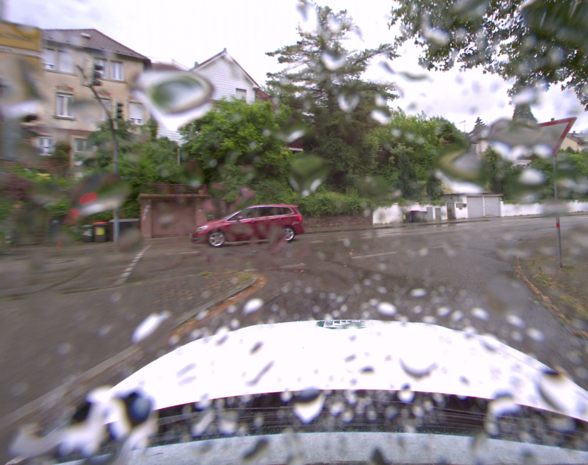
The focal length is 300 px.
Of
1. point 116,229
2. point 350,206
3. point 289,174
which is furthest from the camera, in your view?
point 289,174

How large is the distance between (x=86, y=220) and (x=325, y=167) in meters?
17.0

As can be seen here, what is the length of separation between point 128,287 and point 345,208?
58.2 ft

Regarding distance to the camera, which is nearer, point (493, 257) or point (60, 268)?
point (493, 257)

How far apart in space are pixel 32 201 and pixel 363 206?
65.4 feet

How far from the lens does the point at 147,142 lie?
21.0 m

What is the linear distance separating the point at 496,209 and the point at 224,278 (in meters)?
32.5

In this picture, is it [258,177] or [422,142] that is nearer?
[258,177]

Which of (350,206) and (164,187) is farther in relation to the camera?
(350,206)

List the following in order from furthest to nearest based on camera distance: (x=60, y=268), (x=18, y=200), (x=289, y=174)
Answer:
1. (x=289, y=174)
2. (x=18, y=200)
3. (x=60, y=268)

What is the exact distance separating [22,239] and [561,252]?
22.6m

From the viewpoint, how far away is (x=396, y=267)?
22.9ft

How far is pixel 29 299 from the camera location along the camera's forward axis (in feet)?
19.6

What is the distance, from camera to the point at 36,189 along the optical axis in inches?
739

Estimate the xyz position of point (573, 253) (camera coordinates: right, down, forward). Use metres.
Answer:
(7.34, 0.59, 7.08)

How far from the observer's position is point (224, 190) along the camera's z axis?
68.4 ft

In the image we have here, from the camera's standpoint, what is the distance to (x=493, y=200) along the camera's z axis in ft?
95.2

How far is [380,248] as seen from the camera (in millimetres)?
9697

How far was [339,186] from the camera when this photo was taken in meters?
28.2

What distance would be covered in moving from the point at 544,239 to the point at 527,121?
5874 mm

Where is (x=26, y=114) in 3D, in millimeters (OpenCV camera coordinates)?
(-4169, -1859, 5299)

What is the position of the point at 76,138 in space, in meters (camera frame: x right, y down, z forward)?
(-15.50, -6.85, 23.97)

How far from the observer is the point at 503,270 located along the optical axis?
626 cm
